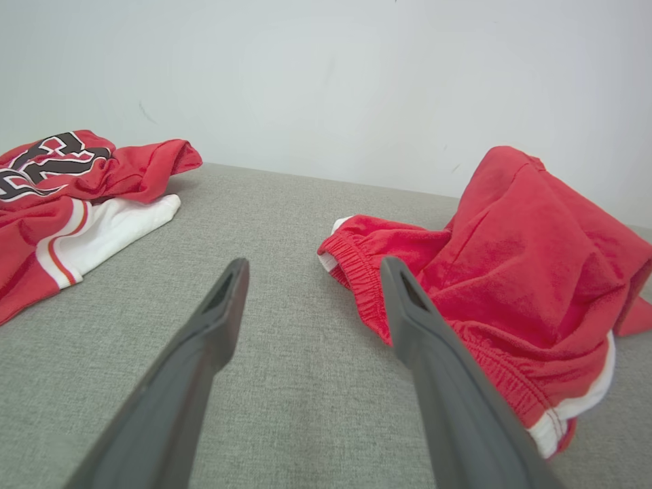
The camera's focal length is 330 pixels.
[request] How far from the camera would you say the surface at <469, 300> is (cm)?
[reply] 18.7 cm
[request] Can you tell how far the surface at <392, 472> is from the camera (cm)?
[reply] 15.6 cm
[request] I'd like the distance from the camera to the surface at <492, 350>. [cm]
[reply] 16.5 cm
